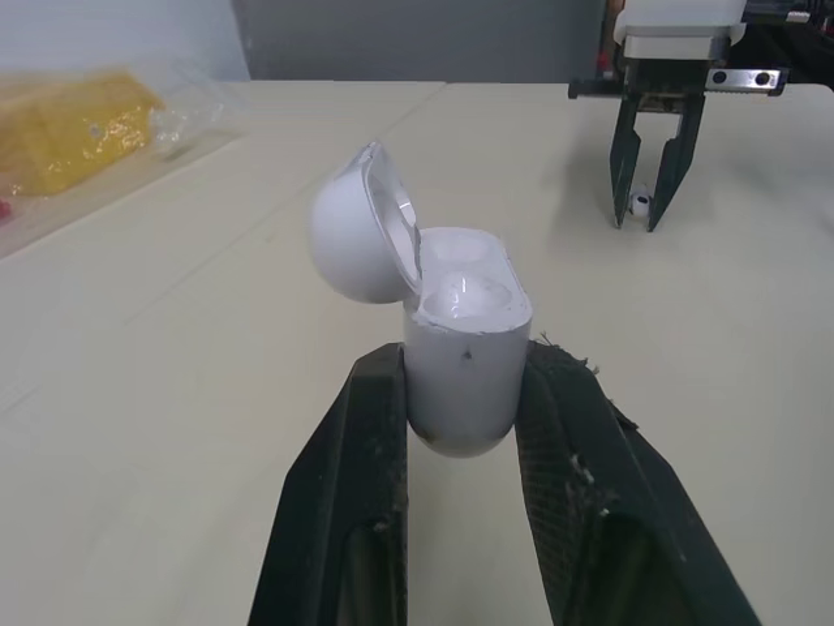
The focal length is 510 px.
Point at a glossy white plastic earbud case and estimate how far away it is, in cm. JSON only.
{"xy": [467, 307], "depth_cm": 7.9}
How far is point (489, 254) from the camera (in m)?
0.092
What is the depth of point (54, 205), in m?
0.420
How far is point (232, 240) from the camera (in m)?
0.346
